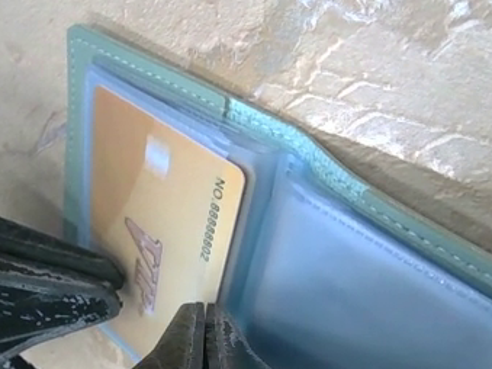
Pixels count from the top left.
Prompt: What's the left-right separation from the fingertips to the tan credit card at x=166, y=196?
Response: left: 1.1 cm

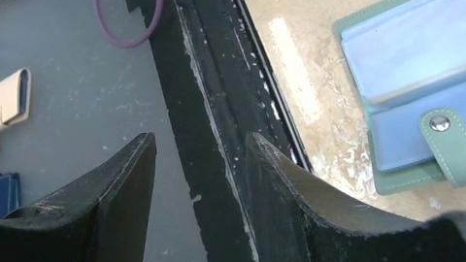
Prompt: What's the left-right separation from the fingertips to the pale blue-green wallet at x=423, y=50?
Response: right: 15.7 cm

